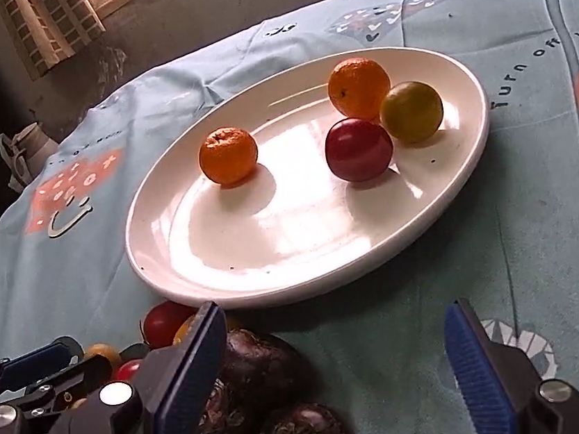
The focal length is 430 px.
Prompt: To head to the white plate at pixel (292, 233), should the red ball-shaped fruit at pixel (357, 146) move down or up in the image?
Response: down

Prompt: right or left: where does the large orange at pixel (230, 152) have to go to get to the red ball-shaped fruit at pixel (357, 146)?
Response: right

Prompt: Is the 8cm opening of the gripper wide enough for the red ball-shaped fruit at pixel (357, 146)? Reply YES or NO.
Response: YES

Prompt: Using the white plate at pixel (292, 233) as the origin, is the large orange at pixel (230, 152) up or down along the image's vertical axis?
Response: up

